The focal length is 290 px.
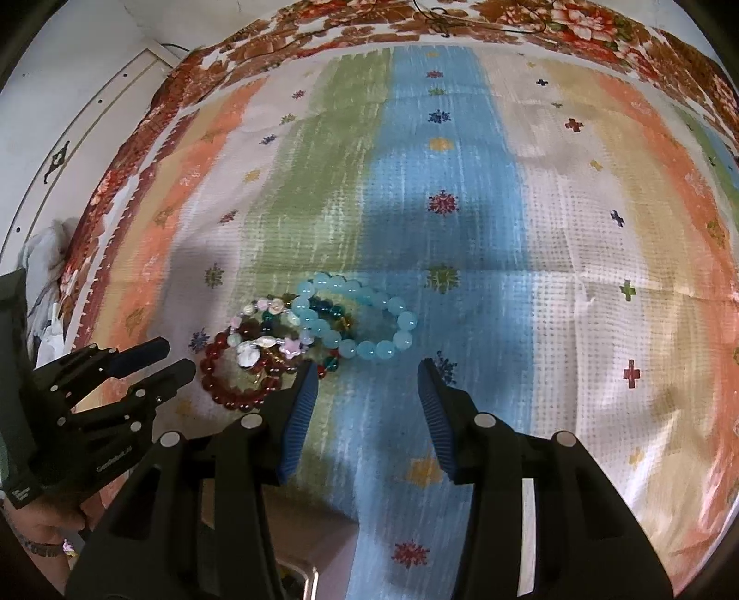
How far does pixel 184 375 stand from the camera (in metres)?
0.155

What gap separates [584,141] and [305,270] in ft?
0.930

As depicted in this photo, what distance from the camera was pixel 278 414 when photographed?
0.260 feet

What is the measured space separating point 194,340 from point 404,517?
209mm

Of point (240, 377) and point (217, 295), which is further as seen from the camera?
point (217, 295)

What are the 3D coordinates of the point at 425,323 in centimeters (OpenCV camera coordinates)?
(3.4, 1.5, 16.9)

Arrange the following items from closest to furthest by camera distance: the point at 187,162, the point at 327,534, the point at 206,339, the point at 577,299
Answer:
the point at 327,534 < the point at 577,299 < the point at 206,339 < the point at 187,162

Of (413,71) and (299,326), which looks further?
(413,71)

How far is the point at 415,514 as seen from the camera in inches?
5.05

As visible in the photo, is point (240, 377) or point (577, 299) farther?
point (240, 377)

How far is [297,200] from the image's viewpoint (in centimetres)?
22.7

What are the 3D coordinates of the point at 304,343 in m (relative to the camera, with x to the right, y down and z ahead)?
(-0.043, 0.029, 0.183)

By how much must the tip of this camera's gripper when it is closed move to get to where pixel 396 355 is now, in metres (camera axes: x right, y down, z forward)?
(0.015, -0.003, 0.039)

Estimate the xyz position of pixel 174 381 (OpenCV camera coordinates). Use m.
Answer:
(-0.126, 0.053, 0.147)

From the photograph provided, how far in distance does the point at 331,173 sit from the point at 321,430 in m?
0.202

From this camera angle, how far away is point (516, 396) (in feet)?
0.459

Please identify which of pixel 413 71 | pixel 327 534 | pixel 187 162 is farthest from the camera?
pixel 187 162

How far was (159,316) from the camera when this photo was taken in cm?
23.0

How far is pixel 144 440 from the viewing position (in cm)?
9.5

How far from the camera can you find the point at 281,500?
5.86 inches

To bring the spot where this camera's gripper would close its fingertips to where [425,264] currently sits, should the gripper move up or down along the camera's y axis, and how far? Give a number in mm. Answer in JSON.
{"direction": "up", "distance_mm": 59}

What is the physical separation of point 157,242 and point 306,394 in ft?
1.026

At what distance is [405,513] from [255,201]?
0.277 meters

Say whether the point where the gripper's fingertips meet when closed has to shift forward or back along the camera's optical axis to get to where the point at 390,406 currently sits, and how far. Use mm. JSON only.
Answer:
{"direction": "forward", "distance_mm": 29}

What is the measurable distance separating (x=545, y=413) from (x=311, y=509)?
0.510ft

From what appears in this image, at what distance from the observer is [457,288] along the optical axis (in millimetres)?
171

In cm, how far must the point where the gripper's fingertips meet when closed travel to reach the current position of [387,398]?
3.9
